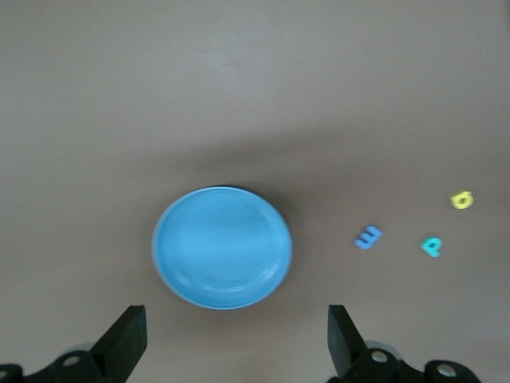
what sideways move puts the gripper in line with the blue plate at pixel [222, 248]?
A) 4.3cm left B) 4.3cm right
A)
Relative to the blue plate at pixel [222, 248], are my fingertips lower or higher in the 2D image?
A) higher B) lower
B)
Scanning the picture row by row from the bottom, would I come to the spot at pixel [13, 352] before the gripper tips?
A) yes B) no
A)
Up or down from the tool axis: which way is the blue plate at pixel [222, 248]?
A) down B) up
A)
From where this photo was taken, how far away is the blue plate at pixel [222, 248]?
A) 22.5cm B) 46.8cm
B)
